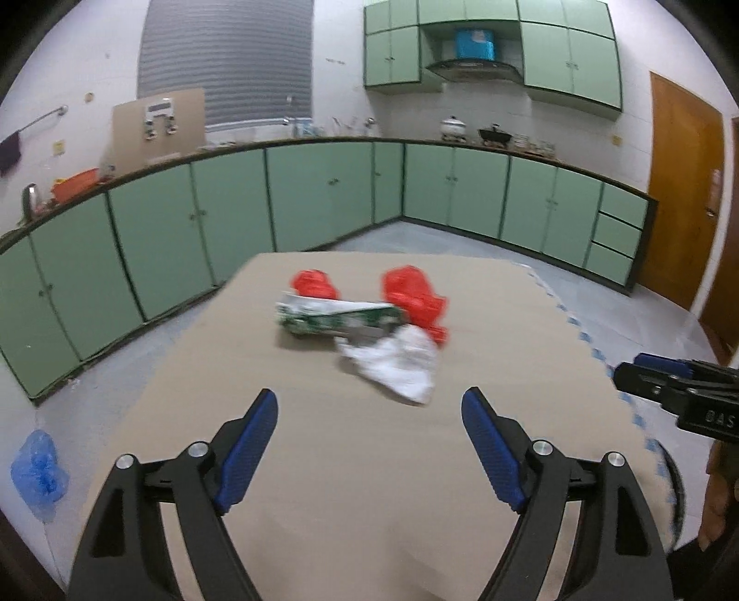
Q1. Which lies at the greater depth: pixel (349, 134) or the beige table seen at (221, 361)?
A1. pixel (349, 134)

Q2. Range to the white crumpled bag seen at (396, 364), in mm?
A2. roughly 262 millimeters

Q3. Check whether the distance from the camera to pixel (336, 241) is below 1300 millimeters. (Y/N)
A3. N

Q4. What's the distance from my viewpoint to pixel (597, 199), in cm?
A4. roughly 132.1 centimeters

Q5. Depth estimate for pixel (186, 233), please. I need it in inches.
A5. roughly 44.0 inches

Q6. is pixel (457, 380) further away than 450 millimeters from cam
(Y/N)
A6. N

